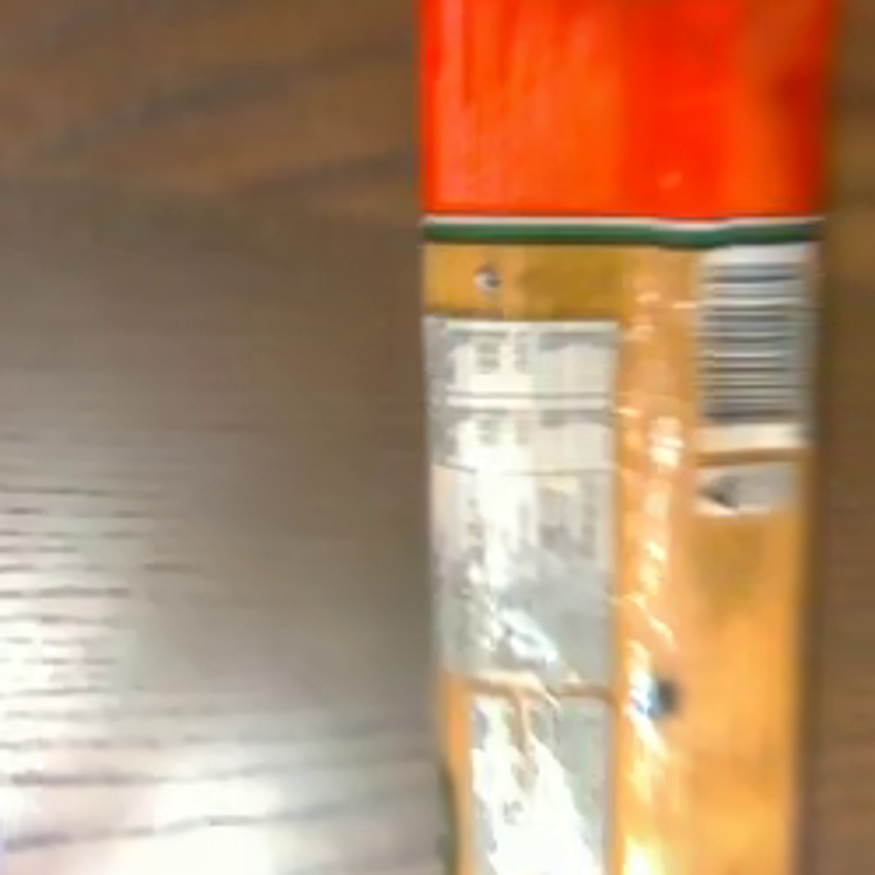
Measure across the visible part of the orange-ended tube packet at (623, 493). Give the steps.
Real size: about 8.3 cm
Edges: (432, 493), (806, 493)
Size in pixels = 806 - 432 = 374 px
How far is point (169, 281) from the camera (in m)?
0.26
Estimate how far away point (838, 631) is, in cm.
28.8
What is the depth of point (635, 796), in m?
0.26
